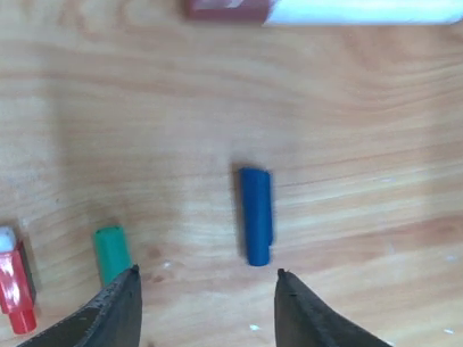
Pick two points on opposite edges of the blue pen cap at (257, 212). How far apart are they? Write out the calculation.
Actual size ≈ 4.1 cm
Opposite edges: (254, 169), (262, 265)
Apparent size = √((262 - 254)² + (265 - 169)²) = 96 px
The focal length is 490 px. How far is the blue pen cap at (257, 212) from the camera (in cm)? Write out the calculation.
Depth = focal length × actual size / apparent size = 490 × 4.1 / 96 = 20.9 cm
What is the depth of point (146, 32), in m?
0.181
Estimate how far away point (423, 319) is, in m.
0.246
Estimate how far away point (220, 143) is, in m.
0.198
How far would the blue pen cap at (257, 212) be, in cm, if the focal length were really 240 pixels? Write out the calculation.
Depth = focal length × actual size / apparent size = 240 × 4.1 / 96 = 10.2 cm
